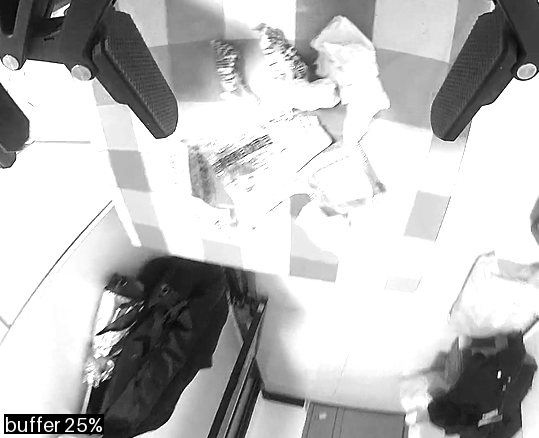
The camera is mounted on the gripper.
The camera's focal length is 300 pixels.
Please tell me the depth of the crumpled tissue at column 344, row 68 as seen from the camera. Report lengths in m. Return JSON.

{"result_m": 0.199}

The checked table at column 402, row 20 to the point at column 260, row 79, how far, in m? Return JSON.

{"result_m": 0.124}

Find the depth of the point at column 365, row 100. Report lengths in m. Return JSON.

{"result_m": 0.205}

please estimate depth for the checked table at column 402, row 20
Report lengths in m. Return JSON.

{"result_m": 0.173}

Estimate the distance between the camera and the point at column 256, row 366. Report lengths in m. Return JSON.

{"result_m": 1.802}

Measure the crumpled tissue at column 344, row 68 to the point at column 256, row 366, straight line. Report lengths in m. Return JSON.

{"result_m": 1.939}

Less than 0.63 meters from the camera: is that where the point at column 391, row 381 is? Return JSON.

{"result": false}

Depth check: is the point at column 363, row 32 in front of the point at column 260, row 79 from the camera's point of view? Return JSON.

{"result": true}

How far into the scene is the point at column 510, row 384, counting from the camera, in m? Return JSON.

{"result_m": 0.617}

